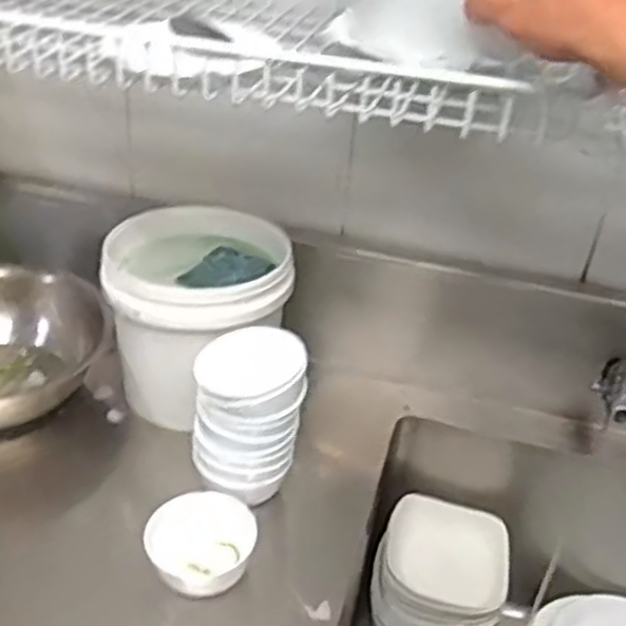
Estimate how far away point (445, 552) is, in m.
0.994
